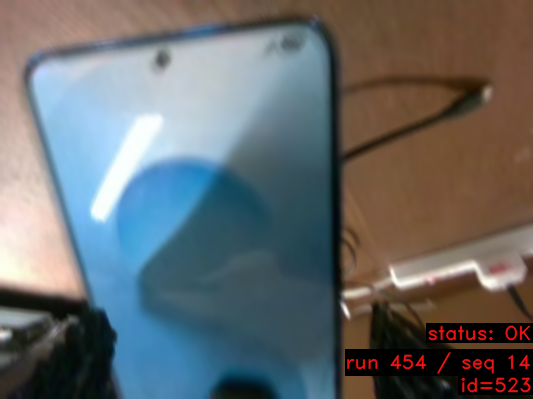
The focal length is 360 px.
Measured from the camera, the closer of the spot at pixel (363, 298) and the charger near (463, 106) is the charger near (463, 106).
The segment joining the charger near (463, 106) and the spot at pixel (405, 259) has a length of 13 inches.
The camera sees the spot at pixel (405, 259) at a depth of 20 inches.
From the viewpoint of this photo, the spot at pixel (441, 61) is 8 inches away.
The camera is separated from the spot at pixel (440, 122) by 9 inches.
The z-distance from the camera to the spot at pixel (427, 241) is 18 inches.
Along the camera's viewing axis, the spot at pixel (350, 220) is 14 inches out.
